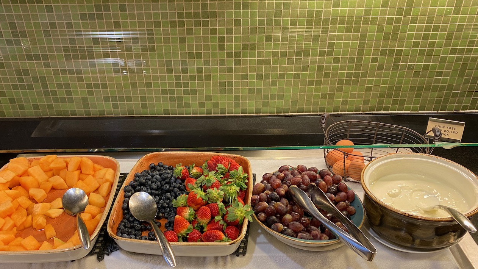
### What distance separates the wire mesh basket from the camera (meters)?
1.171

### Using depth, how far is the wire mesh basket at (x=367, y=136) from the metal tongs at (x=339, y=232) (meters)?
0.341

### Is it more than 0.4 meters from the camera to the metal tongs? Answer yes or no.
Yes.

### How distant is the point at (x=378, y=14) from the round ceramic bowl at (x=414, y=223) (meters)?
0.679

